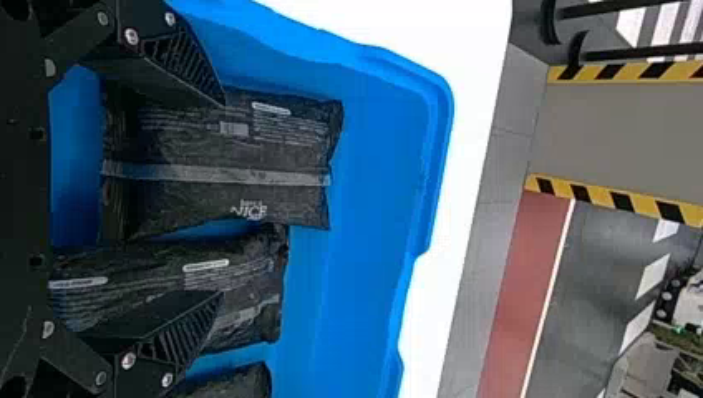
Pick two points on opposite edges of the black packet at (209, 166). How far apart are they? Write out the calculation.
True span ≈ 12.2 cm
Opposite edges: (103, 162), (329, 171)
Apparent span = √((329 - 103)² + (171 - 162)²) = 226 px
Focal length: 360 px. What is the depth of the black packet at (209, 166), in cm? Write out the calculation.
Depth = focal length · true span / apparent span = 360 · 12.2 / 226 = 19.4 cm
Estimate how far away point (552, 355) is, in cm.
343.1
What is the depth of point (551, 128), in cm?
203.7
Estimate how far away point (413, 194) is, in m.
0.245
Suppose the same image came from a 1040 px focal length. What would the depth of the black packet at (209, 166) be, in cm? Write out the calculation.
Depth = focal length · true span / apparent span = 1040 · 12.2 / 226 = 56.1 cm
